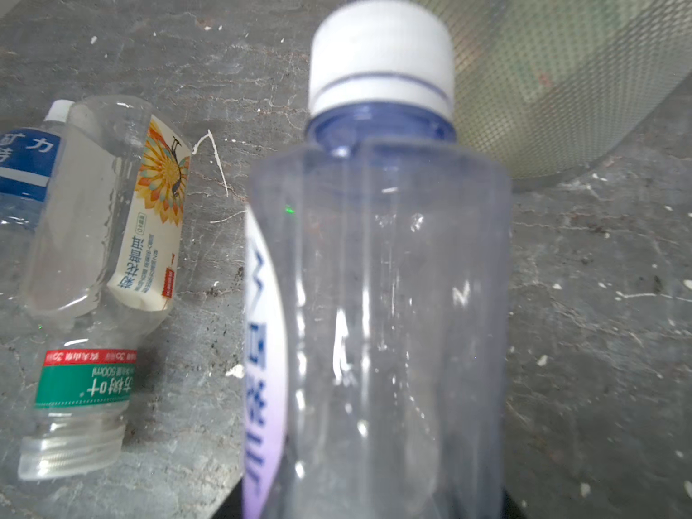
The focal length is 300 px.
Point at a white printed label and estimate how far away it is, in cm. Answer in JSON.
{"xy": [141, 284], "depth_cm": 18.2}
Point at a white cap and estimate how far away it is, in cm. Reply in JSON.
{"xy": [382, 46], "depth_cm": 6.1}
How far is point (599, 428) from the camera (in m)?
0.167
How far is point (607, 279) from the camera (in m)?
0.191
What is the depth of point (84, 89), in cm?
30.1
